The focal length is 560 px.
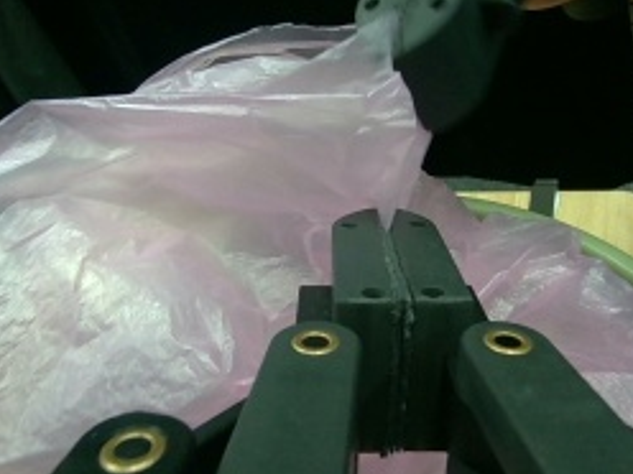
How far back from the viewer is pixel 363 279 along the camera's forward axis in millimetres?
91

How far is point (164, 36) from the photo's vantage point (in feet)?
4.25

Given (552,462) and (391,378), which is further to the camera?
(391,378)

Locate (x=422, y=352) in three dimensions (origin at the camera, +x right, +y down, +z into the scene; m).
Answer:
(0.017, 0.018, 0.086)

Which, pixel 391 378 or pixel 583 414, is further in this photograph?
pixel 391 378

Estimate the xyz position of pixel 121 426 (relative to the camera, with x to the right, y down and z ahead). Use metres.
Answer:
(-0.022, 0.021, 0.062)

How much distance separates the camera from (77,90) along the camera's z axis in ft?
4.85

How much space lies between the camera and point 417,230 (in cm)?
11.8

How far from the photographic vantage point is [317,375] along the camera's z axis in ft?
0.22

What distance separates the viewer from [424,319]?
0.08m

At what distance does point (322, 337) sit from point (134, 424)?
0.03 meters

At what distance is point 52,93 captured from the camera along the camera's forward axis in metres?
1.43

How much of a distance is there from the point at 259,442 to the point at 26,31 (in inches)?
61.39

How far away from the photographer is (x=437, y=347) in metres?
0.09

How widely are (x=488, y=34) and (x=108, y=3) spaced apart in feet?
4.51

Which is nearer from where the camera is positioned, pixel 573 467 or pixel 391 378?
pixel 573 467

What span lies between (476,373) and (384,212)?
7.1 cm

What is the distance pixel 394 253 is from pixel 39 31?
153.2 cm

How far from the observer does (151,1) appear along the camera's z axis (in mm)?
1234

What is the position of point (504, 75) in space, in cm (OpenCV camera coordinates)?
(34.6, -29.8, 101.5)
